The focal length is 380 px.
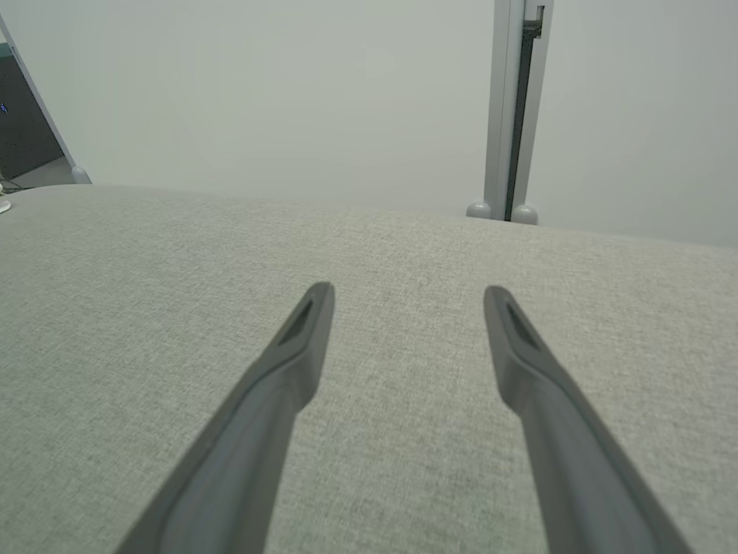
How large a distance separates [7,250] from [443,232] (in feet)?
1.179

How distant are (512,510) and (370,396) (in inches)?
2.70

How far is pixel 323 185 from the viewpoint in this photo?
0.679 meters

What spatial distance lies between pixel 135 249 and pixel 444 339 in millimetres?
250

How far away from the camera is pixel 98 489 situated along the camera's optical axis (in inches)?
5.81

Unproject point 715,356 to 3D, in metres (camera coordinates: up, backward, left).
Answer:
(-0.038, -0.158, -0.164)

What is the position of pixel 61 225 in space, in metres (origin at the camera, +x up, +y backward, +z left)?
(0.047, -0.371, 0.281)

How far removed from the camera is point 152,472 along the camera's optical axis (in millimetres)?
150

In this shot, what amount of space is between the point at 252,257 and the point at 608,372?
0.741 feet

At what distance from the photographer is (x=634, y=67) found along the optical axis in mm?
396

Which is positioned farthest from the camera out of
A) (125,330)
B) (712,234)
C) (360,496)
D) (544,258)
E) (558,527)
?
(712,234)

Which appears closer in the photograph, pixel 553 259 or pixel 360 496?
pixel 360 496

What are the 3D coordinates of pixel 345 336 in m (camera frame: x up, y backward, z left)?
(-0.030, -0.195, 0.012)

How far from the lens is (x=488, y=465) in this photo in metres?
0.133

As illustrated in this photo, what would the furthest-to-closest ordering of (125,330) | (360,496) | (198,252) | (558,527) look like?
(198,252) > (125,330) > (360,496) > (558,527)

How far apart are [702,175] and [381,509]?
551 millimetres

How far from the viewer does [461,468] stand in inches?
5.26

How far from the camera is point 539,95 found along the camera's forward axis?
0.457m

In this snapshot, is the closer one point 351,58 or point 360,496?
point 360,496

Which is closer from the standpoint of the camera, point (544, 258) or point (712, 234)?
point (544, 258)

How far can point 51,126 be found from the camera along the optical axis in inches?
35.40

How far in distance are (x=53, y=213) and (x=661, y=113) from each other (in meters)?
0.678

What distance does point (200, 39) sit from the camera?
0.614 m
